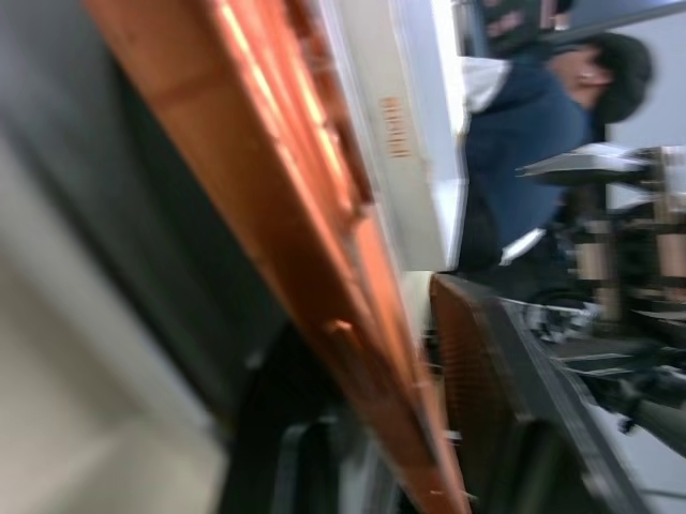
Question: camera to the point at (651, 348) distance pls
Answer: The depth is 20 cm.

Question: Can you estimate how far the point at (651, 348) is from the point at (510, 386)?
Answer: approx 18 cm

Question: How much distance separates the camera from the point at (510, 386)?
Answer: 6 cm from the camera.

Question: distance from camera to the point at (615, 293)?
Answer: 20 cm.

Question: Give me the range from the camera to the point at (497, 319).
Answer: 7 cm or so.

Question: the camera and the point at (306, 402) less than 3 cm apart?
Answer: no

